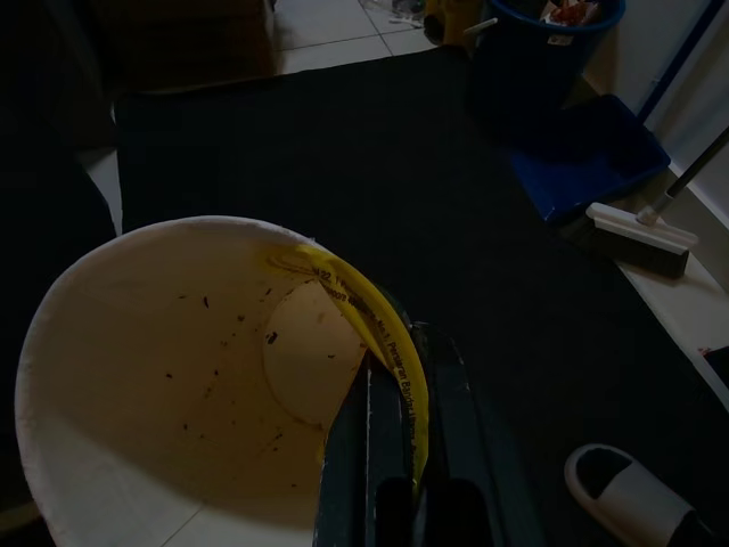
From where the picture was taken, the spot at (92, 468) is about 10.0 cm away.
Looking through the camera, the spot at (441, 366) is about 7.5 cm away.
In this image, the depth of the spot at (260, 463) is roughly 14.0 cm.
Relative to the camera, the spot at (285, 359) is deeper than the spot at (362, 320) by 8.1 cm.
